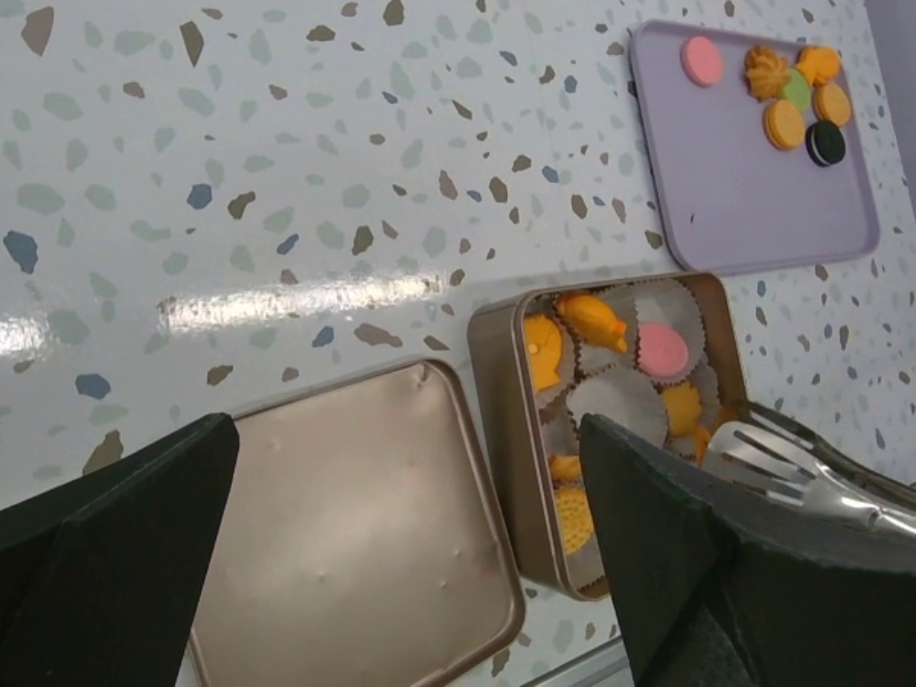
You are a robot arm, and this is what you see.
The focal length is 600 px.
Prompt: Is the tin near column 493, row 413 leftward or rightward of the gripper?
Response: right

